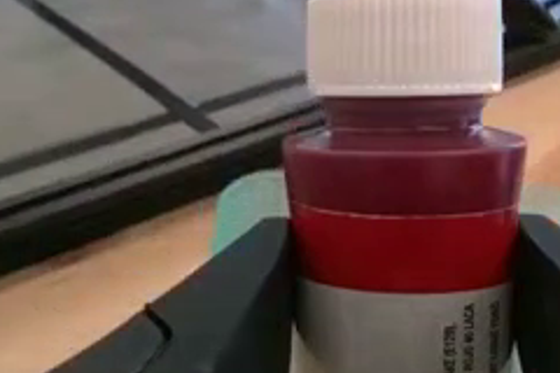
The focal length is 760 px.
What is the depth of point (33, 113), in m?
2.016
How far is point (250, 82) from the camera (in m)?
2.281
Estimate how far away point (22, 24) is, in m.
2.543
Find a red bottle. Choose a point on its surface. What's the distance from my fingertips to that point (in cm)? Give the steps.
Where the fingertips would meet: at (408, 255), depth ≈ 11.0 cm
Red bottle: at (404, 178), depth ≈ 9.0 cm
Forward = object depth - fingertip depth = 9.0 - 11.0 = -2.0 cm
Right of the fingertips ≈ -0.2 cm
Down from the fingertips ≈ -1.2 cm
Straight-line distance = sqrt(forward^2 + right^2 + down^2) = sqrt((-2.0)^2 + (-0.2)^2 + (-1.2)^2) = 2.3 cm
